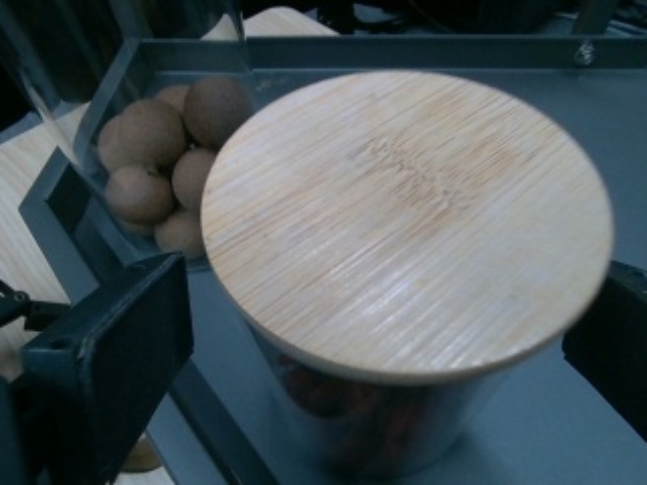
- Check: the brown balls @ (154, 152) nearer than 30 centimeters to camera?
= Yes.
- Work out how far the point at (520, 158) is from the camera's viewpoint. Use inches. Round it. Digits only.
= 3
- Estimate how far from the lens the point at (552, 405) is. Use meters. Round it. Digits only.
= 0.13
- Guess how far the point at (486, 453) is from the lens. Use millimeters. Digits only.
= 126
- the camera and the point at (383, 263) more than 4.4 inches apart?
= No.
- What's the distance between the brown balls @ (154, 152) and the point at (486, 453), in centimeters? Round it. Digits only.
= 13
